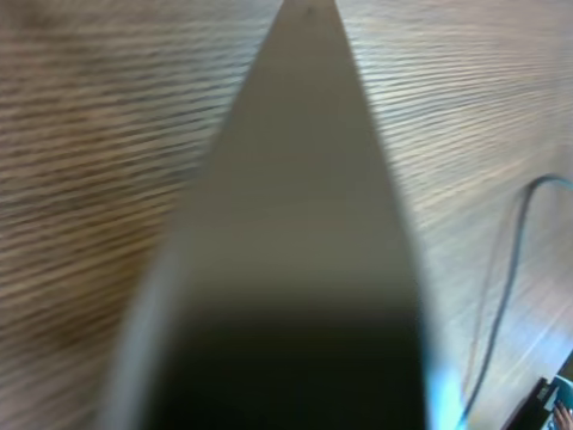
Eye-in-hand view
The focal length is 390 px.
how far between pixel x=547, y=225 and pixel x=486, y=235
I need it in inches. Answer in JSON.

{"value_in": 4.9}

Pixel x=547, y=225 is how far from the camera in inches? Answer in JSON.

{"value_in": 12.4}

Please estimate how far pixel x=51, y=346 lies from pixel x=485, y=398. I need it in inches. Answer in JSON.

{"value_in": 14.3}

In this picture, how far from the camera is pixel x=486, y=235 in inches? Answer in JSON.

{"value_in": 9.3}

